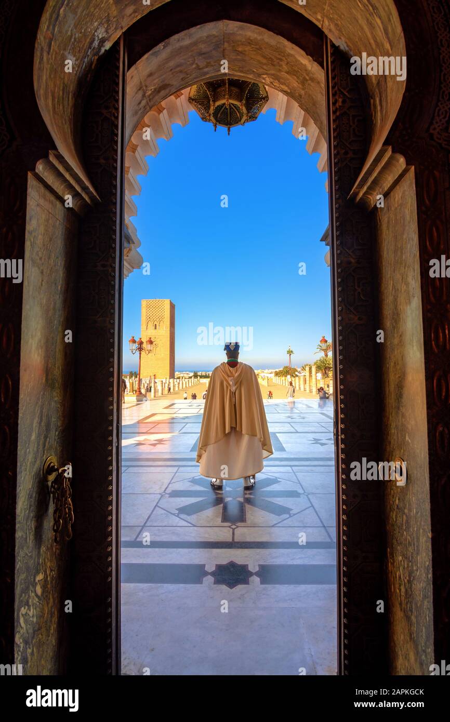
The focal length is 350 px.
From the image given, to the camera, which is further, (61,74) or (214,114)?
(214,114)

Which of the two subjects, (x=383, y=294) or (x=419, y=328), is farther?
(x=383, y=294)

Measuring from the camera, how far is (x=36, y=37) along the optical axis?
1.29m

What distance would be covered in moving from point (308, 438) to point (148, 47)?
7.74 m

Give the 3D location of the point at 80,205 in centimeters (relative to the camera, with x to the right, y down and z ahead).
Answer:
(-67, -73, 161)

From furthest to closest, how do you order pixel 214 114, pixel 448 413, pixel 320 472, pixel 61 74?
1. pixel 320 472
2. pixel 214 114
3. pixel 61 74
4. pixel 448 413

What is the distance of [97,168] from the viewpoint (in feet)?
5.49

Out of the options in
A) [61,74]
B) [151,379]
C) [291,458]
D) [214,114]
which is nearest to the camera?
[61,74]

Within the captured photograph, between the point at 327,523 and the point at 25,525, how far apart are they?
9.88ft

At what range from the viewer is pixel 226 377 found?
15.2 ft

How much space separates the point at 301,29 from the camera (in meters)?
1.77

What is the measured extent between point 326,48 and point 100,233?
1449 millimetres

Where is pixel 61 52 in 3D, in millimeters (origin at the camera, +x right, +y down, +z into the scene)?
(-680, -1285, 1439)

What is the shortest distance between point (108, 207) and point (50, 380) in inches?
34.5

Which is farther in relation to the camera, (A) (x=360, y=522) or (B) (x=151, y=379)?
(B) (x=151, y=379)

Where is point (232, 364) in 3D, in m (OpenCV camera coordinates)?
(0.10, 0.05, 4.72)

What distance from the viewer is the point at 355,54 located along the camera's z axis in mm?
1613

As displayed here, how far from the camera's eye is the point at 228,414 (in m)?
4.51

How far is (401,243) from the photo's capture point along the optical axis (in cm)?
138

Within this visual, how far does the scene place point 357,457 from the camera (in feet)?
5.27

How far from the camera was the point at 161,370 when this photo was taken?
117ft

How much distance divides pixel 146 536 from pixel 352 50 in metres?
3.73

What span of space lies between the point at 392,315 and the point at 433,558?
925 millimetres
